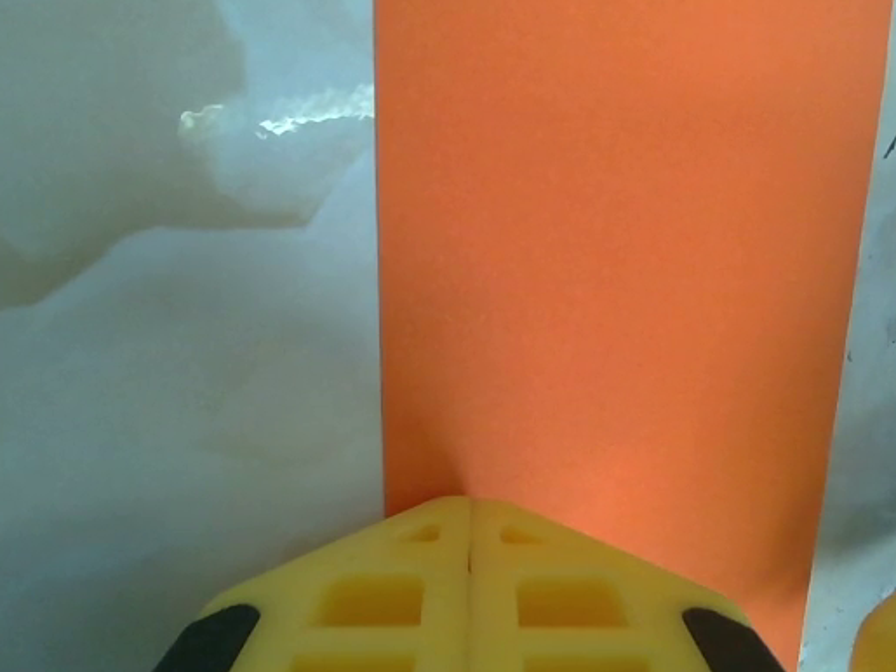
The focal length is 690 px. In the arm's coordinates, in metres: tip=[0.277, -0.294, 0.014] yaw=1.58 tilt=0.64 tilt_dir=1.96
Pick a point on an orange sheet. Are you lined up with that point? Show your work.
Orange sheet: pixel (634, 51)
Going straight down, the gripper lands at: (467, 531)
Error right in the picture ≈ 0.026 m
Error up in the picture ≈ 0.064 m
Picture right, in the arm's axes = (cos(yaw), sin(yaw)) = (cos(1.58), sin(1.58)) = (-0.009, 1.000)
Picture up, in the arm's axes = (-sin(yaw), cos(yaw)) = (-1.000, -0.009)
Move = error right × picture right + error up × picture up = 0.026 × (-0.009, 1.000) + 0.064 × (-1.000, -0.009) = (-0.064, 0.025) m
Goal = tip + move = (0.277, -0.294) + (-0.064, 0.025) = (0.213, -0.269) m
Distance to move = √((-0.064)² + 0.025²) = 0.069 m
Lined up (within 0.02 m)? 0.069 ≥ 0.02, so no
